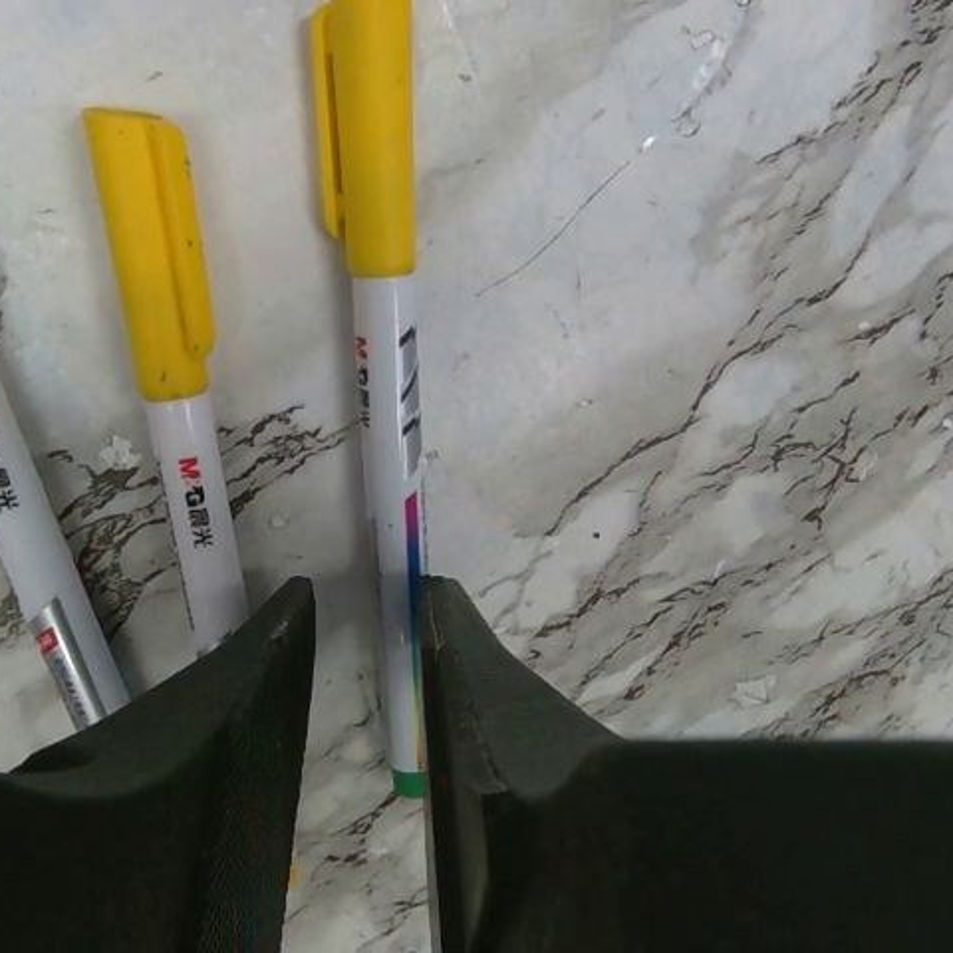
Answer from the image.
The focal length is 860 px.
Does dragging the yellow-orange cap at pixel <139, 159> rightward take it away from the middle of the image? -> no
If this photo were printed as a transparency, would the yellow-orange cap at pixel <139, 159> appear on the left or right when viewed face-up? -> left
